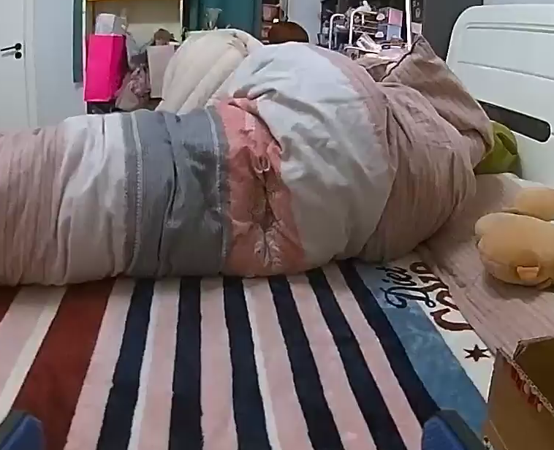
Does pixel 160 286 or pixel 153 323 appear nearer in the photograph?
pixel 153 323

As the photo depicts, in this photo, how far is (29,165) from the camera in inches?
22.21

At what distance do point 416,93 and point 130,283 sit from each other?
579 mm

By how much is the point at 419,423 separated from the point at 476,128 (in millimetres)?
560

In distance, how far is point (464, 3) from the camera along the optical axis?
4.681 feet

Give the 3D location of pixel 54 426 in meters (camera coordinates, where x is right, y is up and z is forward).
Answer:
(-0.223, -0.200, 0.377)

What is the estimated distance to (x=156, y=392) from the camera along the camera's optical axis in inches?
17.81

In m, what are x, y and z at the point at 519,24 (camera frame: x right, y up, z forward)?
(0.712, 0.603, 1.078)

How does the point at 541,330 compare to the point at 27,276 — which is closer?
the point at 541,330

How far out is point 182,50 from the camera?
2.050 meters

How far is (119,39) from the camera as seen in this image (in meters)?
2.418

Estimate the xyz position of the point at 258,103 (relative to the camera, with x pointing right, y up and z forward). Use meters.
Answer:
(-0.027, 0.195, 0.699)

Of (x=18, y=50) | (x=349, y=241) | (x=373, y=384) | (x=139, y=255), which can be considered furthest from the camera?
(x=18, y=50)

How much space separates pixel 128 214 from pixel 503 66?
1.150 meters

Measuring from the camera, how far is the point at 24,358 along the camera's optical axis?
469 mm

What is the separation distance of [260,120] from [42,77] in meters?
2.738

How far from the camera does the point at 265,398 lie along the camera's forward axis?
461 mm

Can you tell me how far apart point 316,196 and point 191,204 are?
7.09 inches

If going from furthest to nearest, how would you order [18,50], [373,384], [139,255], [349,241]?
[18,50], [349,241], [139,255], [373,384]

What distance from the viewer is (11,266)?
566mm

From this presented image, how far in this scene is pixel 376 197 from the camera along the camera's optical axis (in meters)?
0.667

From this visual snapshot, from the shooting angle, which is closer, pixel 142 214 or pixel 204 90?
pixel 142 214

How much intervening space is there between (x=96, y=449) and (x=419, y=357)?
40.9 centimetres
